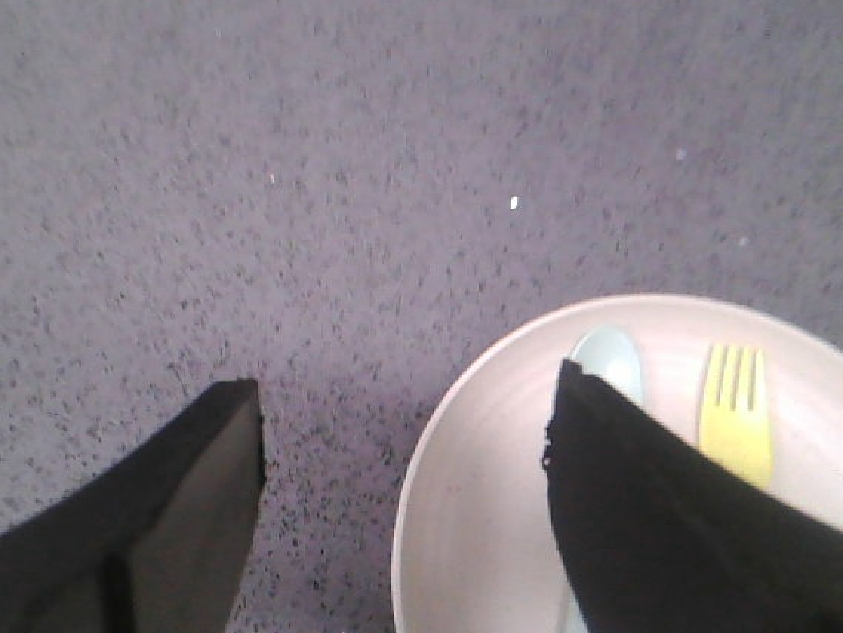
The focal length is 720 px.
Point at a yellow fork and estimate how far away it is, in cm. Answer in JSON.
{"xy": [734, 412], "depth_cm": 28.2}
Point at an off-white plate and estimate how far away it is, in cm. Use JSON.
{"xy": [477, 565], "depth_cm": 26.3}
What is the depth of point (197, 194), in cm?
33.9
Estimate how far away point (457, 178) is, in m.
0.342
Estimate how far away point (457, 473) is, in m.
0.276
